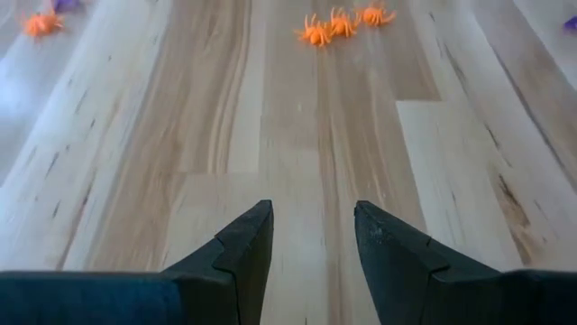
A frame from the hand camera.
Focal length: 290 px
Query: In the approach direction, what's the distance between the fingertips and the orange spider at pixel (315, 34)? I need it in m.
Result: 0.145
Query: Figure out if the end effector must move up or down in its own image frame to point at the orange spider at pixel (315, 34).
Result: up
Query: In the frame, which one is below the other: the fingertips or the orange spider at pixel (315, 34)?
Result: the fingertips
